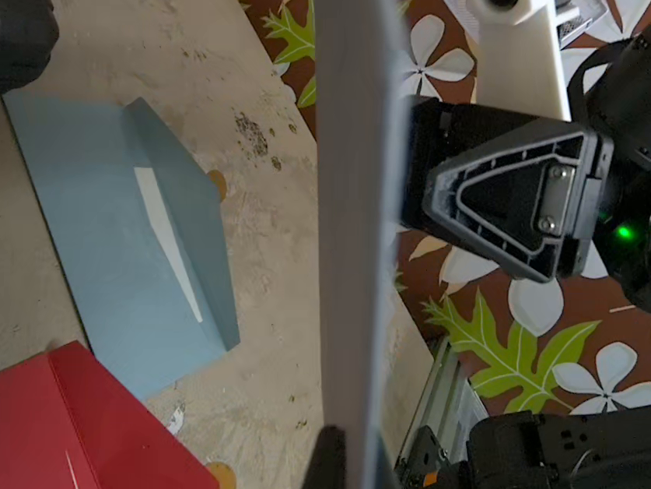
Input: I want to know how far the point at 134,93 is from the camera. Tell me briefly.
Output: Seen from the camera, the point at 134,93 lies at a depth of 485 millimetres.
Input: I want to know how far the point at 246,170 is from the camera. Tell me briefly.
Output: Seen from the camera, the point at 246,170 lies at a depth of 586 millimetres.
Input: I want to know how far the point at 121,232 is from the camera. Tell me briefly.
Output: Seen from the camera, the point at 121,232 lies at a depth of 408 millimetres.
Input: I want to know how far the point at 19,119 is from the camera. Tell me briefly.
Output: Seen from the camera, the point at 19,119 lies at a depth of 372 millimetres.
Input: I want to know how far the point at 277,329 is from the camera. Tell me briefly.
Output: Seen from the camera, the point at 277,329 lies at a depth of 516 millimetres.
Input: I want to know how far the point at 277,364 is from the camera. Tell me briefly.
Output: Seen from the camera, the point at 277,364 lies at a depth of 497 millimetres.
